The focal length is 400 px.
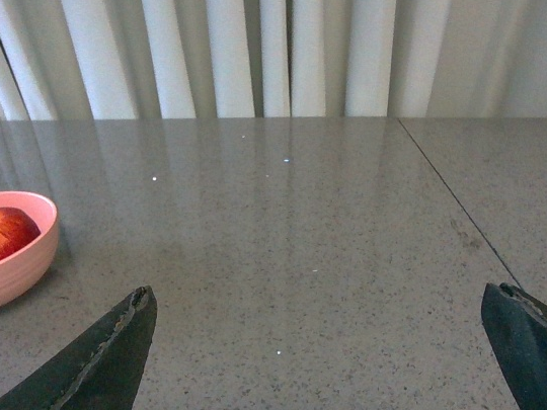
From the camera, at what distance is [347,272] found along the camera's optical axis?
36.2 centimetres

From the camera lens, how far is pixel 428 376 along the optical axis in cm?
26.9

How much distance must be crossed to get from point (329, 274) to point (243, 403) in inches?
5.56

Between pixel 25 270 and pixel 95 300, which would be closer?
pixel 25 270

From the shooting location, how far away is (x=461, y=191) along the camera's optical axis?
19.25 inches

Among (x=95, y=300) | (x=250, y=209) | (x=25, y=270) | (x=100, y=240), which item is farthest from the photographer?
(x=250, y=209)

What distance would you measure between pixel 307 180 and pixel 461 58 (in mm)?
414

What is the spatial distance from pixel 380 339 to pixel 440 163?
13.60 inches

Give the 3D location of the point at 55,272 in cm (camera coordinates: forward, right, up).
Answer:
(36.7, -20.0, -6.2)

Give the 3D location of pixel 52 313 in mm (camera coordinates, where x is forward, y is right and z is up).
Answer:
(324, -179, -88)

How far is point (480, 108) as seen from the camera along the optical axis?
0.763m

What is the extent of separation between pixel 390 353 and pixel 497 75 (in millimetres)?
645

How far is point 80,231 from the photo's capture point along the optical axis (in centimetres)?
42.6

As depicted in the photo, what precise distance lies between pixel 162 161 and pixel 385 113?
42.9 centimetres

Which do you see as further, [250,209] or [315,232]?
[250,209]

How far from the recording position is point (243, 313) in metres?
0.321

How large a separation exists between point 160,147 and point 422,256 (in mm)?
420

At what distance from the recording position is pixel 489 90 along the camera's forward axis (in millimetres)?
743

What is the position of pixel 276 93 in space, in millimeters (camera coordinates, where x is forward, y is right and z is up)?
(728, 5, 201)

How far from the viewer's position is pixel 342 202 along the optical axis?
471mm

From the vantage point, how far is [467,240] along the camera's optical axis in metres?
0.401

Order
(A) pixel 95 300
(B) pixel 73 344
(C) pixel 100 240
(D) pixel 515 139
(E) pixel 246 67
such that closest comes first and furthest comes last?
(B) pixel 73 344 → (A) pixel 95 300 → (C) pixel 100 240 → (D) pixel 515 139 → (E) pixel 246 67

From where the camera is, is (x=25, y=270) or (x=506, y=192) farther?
(x=506, y=192)
